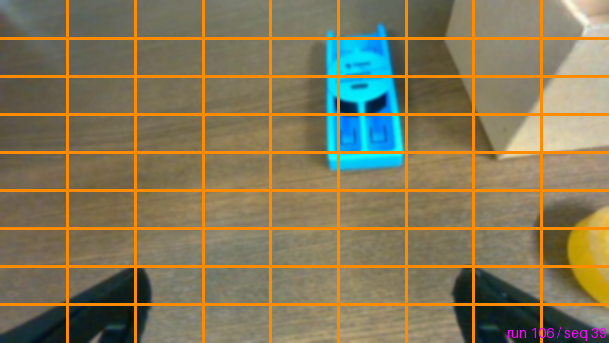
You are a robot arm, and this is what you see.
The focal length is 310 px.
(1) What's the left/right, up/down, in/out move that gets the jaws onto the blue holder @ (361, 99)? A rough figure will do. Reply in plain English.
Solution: Looks like 0.04 meters to the right, 0.02 meters up and 0.16 meters forward.
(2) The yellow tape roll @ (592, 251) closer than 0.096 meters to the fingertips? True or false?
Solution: False.
